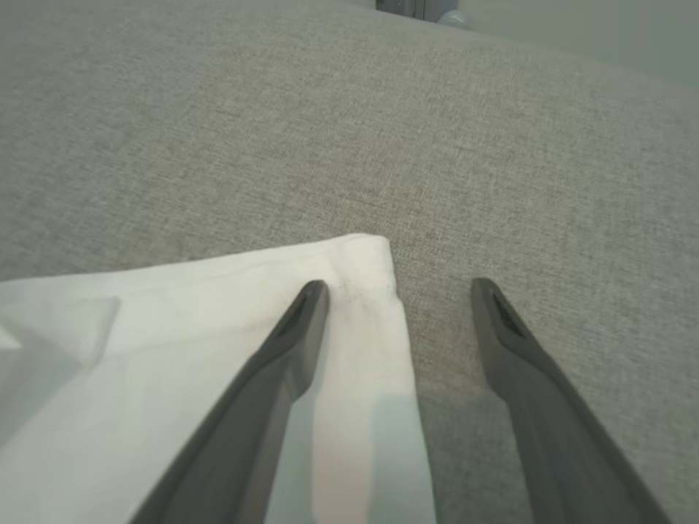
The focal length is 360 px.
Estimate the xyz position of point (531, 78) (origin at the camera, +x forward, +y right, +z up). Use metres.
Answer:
(0.143, 0.077, 0.078)

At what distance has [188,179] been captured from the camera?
0.128m

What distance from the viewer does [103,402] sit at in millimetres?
100

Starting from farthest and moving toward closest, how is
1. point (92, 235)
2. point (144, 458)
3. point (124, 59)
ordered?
point (124, 59), point (92, 235), point (144, 458)

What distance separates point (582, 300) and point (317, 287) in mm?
78

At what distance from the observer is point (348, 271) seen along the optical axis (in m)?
0.107

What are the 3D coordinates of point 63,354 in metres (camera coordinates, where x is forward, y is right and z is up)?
(0.105, -0.080, -0.026)

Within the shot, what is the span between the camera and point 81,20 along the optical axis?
0.576 ft

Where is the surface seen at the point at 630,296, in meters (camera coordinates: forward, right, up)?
(0.098, 0.084, -0.010)

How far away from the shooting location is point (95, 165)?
13.2 centimetres

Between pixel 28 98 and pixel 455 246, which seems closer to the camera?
pixel 455 246

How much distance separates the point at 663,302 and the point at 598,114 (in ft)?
0.261

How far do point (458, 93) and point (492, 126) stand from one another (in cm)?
2.2

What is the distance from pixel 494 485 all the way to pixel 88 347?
0.115 m

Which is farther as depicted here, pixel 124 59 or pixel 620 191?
pixel 124 59

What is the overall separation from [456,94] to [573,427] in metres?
0.126

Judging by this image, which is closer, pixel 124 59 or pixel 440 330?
pixel 440 330

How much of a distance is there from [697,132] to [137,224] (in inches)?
8.30

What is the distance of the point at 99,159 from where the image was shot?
133mm

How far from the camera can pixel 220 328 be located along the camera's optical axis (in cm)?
10.5

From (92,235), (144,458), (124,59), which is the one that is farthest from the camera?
(124,59)

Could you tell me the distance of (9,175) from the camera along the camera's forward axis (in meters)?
0.132

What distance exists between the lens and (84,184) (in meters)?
0.128
